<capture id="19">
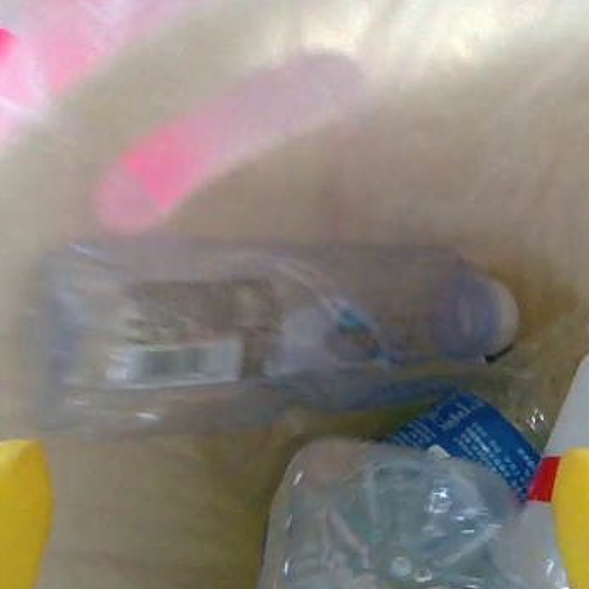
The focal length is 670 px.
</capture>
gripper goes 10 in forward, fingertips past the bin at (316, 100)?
yes
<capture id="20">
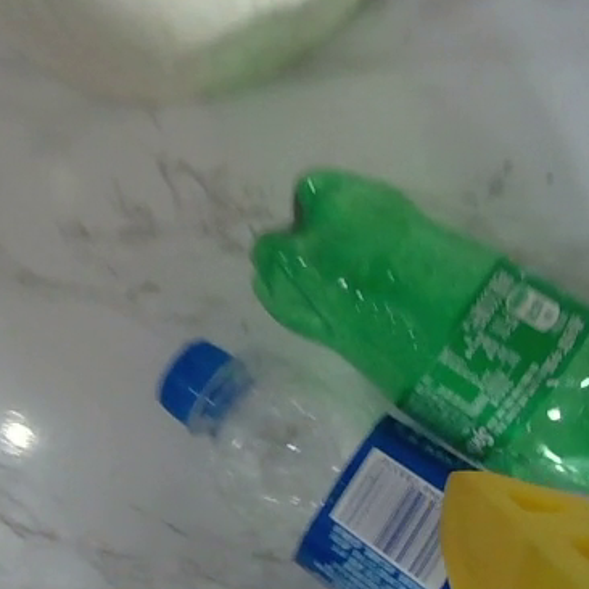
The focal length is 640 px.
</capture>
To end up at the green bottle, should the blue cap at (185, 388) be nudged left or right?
right
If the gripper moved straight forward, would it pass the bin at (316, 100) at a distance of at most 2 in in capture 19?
yes
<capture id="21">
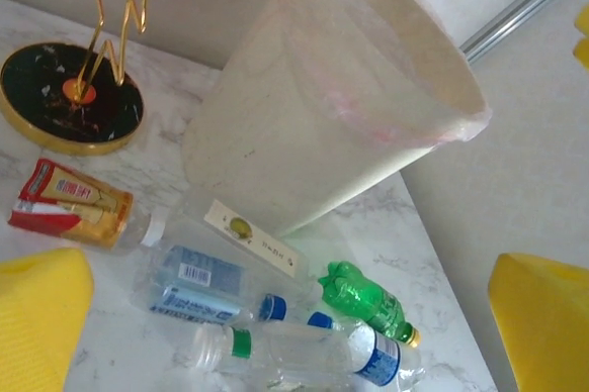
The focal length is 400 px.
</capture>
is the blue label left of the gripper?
no
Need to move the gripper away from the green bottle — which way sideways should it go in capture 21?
left
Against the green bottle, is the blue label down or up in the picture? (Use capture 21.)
down
